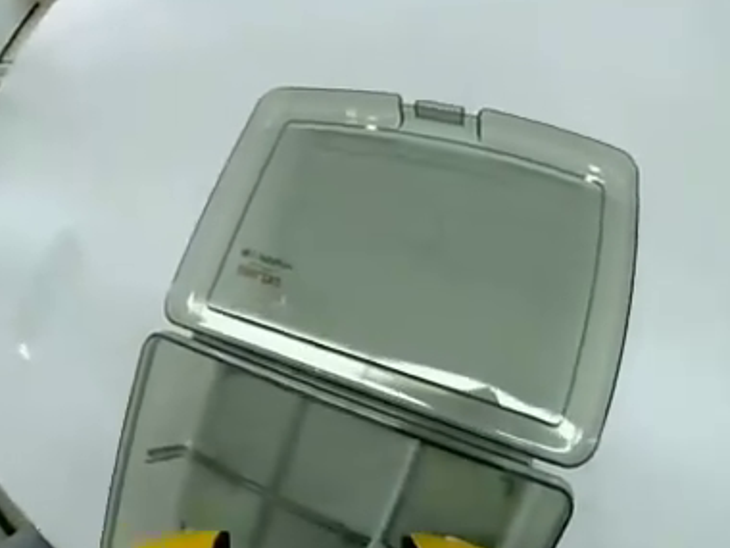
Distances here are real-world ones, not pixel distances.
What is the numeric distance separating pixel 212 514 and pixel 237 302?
105 millimetres

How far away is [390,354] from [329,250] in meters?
0.045

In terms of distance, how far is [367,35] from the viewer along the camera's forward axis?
0.212 meters

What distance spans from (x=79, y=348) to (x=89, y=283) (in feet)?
0.140

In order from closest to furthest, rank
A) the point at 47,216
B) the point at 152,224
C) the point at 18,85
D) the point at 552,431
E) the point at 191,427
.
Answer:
the point at 552,431 → the point at 191,427 → the point at 152,224 → the point at 47,216 → the point at 18,85

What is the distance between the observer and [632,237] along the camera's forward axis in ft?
0.397

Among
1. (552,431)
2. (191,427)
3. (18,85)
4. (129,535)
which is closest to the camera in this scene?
(552,431)

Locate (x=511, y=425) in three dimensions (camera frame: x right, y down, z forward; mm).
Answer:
(46, 44, 113)

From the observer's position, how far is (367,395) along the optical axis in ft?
0.402

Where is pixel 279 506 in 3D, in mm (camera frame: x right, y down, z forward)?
(-36, 101, 153)

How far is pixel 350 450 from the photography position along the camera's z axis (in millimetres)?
154

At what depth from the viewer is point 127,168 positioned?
23.4 centimetres

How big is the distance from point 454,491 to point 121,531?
145 millimetres

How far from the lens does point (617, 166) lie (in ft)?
0.426

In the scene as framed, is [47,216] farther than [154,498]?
Yes

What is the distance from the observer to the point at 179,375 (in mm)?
154

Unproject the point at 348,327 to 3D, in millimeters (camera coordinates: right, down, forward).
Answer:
(-6, 19, 140)

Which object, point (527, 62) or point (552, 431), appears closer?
point (552, 431)

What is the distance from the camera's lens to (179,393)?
157 mm

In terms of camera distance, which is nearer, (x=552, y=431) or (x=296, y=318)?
(x=552, y=431)

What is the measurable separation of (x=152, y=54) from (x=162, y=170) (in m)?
0.137

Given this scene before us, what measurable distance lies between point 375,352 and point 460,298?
0.113 feet

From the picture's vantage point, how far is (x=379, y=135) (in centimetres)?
16.1
